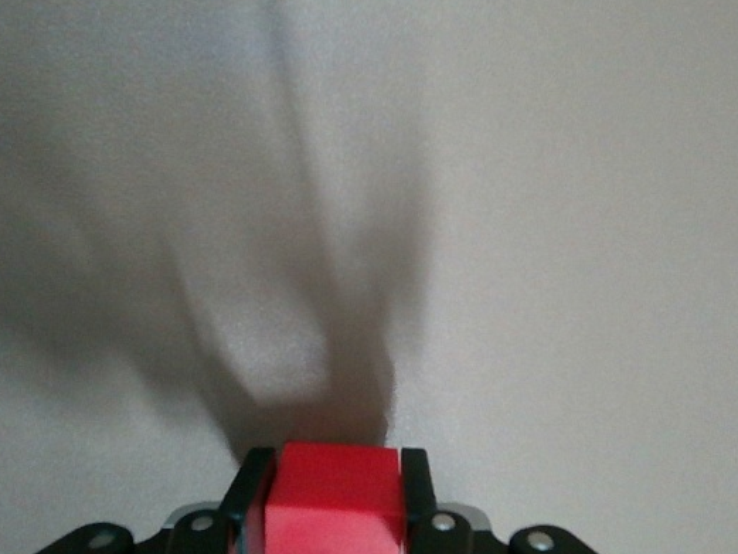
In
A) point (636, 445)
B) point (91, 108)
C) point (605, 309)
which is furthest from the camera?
point (636, 445)

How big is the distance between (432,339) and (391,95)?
0.071m

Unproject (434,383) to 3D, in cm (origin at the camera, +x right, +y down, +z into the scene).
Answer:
(2.0, 3.3, 17.1)

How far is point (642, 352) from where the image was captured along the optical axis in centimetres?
18.1

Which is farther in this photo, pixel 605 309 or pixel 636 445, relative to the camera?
pixel 636 445

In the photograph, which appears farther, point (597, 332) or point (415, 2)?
point (597, 332)

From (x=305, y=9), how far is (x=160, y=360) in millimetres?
99

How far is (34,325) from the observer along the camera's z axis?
143 millimetres

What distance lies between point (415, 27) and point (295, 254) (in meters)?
0.064

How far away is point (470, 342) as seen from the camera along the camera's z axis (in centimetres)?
16.8

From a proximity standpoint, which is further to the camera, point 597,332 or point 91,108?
point 597,332

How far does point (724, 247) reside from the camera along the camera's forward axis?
172 mm

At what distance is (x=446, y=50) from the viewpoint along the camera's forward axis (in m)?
0.138

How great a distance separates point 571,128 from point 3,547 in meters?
0.205

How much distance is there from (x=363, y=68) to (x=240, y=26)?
30 millimetres

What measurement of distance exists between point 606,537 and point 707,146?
0.483 feet

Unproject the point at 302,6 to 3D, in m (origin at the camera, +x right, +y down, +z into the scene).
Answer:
(-0.016, -0.063, 0.130)

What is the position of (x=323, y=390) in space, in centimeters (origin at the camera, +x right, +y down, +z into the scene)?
(-1.4, 3.4, 16.4)

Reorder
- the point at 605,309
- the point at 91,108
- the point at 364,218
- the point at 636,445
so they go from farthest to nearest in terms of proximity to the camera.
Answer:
the point at 636,445, the point at 605,309, the point at 364,218, the point at 91,108

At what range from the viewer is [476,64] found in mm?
141

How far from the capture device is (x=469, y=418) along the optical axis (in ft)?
0.583

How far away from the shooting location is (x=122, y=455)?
0.525ft

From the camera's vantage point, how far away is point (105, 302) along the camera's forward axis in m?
0.144
